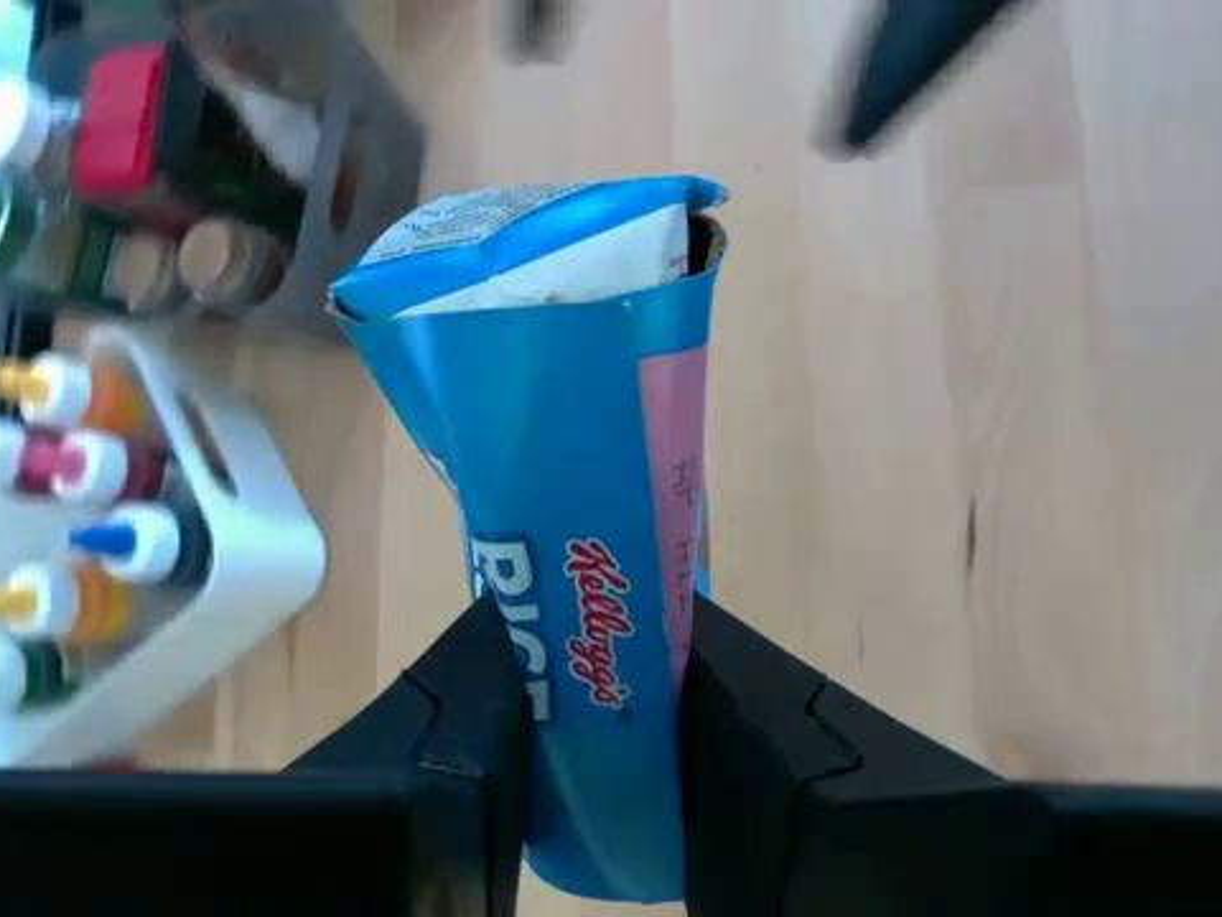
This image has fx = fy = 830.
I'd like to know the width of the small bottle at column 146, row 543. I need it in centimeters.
~3.0 centimeters
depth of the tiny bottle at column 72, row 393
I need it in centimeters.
~34.1 centimeters
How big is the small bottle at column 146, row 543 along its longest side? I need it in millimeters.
~50 millimeters
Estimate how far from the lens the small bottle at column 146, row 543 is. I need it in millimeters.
~305 millimeters
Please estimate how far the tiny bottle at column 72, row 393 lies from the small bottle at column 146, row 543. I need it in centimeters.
~8.3 centimeters
